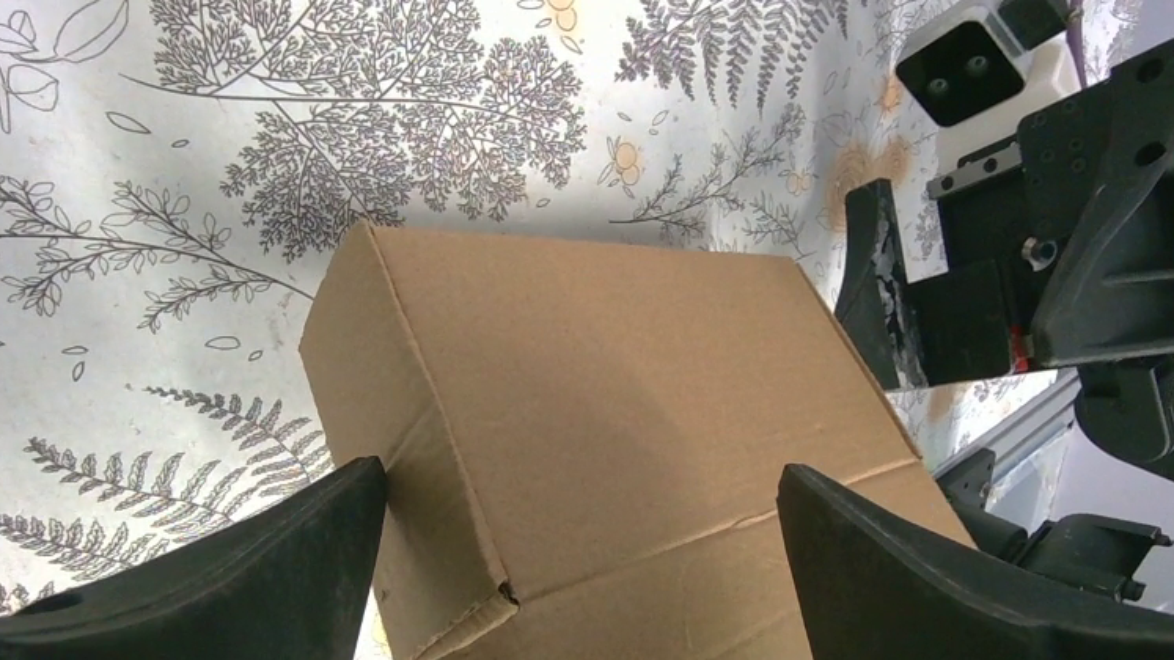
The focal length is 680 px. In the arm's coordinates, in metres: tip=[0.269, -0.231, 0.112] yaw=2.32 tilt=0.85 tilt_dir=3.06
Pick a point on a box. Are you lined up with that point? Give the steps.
Box: at (587, 388)
Where the gripper would land if it went straight down: (587, 469)
Offset right in the picture ≈ 0.012 m
Offset up in the picture ≈ 0.012 m
Picture right, in the arm's axes = (cos(yaw), sin(yaw)) = (cos(2.32), sin(2.32)) = (-0.681, 0.732)
Picture up, in the arm's axes = (-sin(yaw), cos(yaw)) = (-0.732, -0.681)
Move = offset right × picture right + offset up × picture up = 0.012 × (-0.681, 0.732) + 0.012 × (-0.732, -0.681) = (-0.017, 0.001) m
Goal = tip + move = (0.269, -0.231) + (-0.017, 0.001) = (0.252, -0.230) m
Length of the move = √((-0.017)² + 0.001²) = 0.017 m
Lined up (within 0.02 m)? 0.017 < 0.02, so yes
